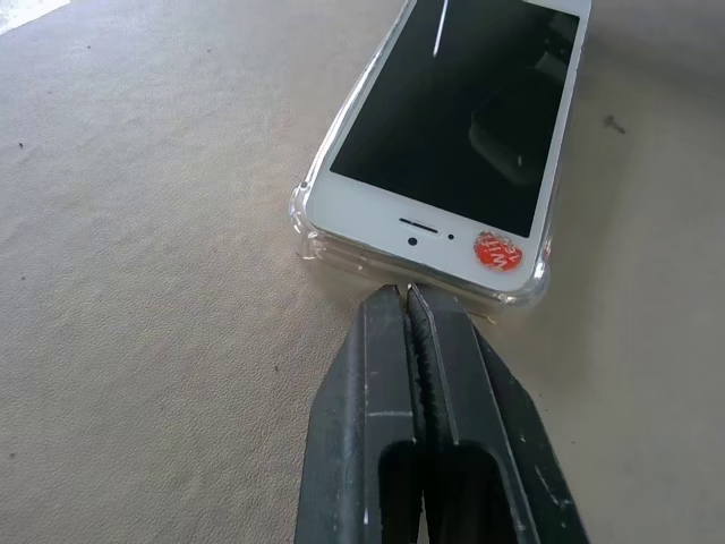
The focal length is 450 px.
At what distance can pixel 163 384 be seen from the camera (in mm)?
91

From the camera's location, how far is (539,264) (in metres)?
0.10

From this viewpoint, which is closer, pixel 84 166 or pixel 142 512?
pixel 142 512

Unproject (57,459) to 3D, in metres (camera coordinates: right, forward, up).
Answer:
(-0.057, 0.082, -0.035)

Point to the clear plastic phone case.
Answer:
(303,221)

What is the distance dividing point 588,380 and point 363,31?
0.13 meters

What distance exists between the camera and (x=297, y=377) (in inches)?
3.71

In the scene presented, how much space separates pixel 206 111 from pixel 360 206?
0.199 ft

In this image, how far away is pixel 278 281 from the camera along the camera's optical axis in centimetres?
10.6

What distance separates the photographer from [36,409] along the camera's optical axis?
86 millimetres

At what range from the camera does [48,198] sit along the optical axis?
0.11 meters

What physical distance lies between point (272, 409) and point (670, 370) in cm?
9.2

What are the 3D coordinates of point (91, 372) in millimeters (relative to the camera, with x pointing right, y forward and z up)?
(-56, 91, -20)

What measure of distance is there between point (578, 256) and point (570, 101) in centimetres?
4.6

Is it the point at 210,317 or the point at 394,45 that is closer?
the point at 210,317

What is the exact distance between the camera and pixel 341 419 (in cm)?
6.2

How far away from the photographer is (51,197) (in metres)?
0.11

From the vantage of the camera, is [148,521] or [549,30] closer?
[148,521]
